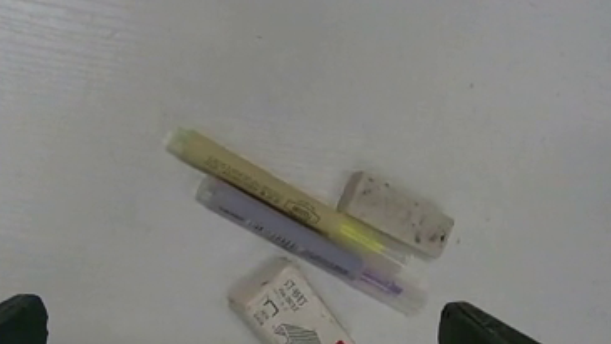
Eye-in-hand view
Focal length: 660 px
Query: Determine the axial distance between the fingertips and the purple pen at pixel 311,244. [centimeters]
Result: 9.4
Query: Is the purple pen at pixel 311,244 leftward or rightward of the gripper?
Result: right
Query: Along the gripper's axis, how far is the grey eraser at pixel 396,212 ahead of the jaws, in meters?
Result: 0.111
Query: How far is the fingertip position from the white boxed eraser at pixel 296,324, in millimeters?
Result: 128
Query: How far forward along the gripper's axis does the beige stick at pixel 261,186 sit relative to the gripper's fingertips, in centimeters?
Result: 10.6
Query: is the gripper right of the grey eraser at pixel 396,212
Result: No
